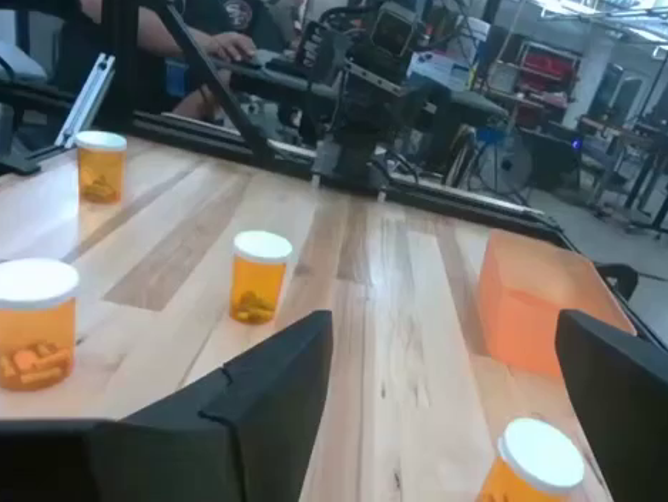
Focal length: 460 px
(1) Need the left-right offset of the pill bottle at (24, 287) wrt the fingertips.
[A] 22 cm to the right
[B] 22 cm to the left
Solution: [B] 22 cm to the left
